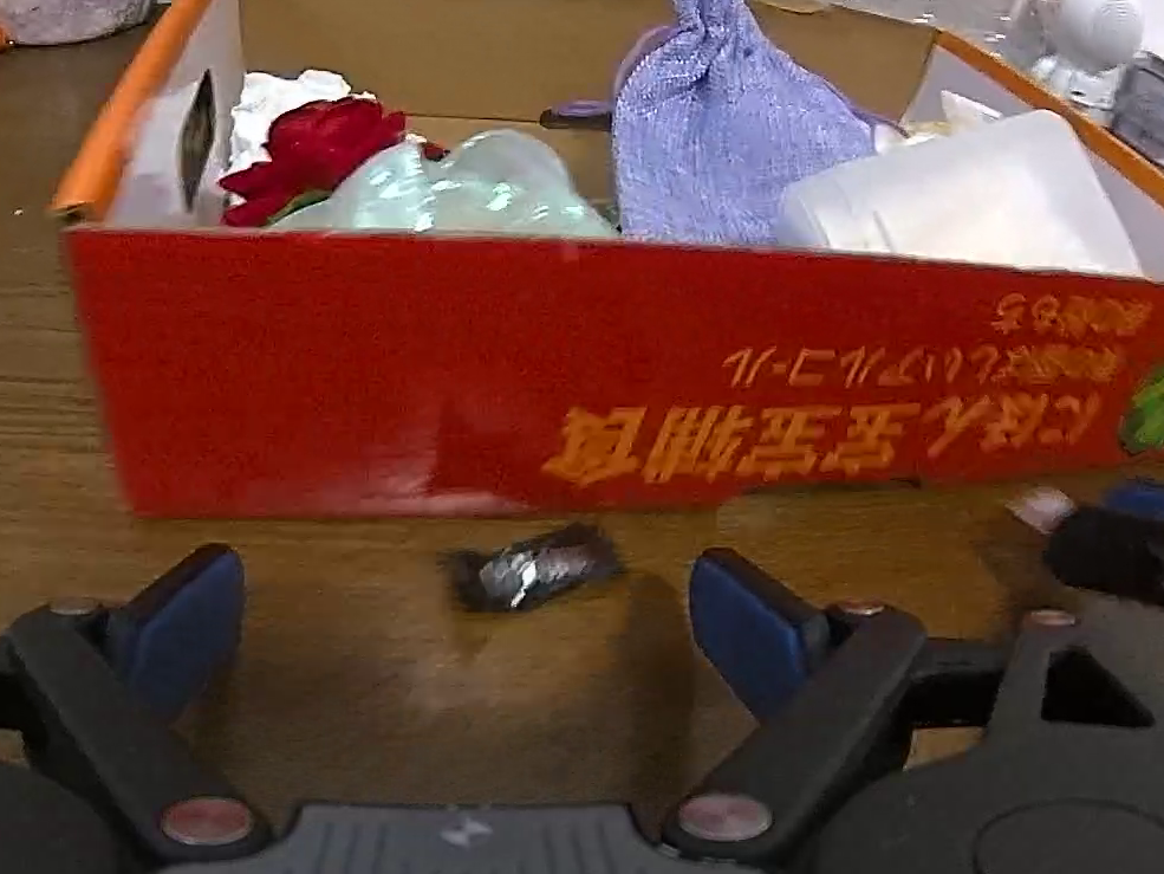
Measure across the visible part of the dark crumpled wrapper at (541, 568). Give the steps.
Physical size ≈ 3.5 cm
Edges: (450, 590), (617, 550)
Size in the image = √((617 − 450)² + (590 − 550)²) = 172 px
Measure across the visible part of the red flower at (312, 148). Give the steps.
Physical size ≈ 5.2 cm
Edges: (223, 213), (377, 101)
Size in the image = √((377 − 223)² + (213 − 101)²) = 190 px
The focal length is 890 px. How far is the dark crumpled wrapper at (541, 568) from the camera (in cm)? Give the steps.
Depth = focal length × physical size ÷ size in the image = 890 × 3.5 ÷ 172 = 18.1 cm
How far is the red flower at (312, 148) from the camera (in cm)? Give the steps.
Depth = focal length × physical size ÷ size in the image = 890 × 5.2 ÷ 190 = 24.4 cm
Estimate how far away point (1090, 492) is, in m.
0.210
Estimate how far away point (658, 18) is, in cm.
34.6
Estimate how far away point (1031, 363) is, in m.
0.178
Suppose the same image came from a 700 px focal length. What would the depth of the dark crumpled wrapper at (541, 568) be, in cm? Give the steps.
Depth = focal length × physical size ÷ size in the image = 700 × 3.5 ÷ 172 = 14.2 cm
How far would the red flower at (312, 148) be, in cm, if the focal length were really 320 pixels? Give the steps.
Depth = focal length × physical size ÷ size in the image = 320 × 5.2 ÷ 190 = 8.8 cm
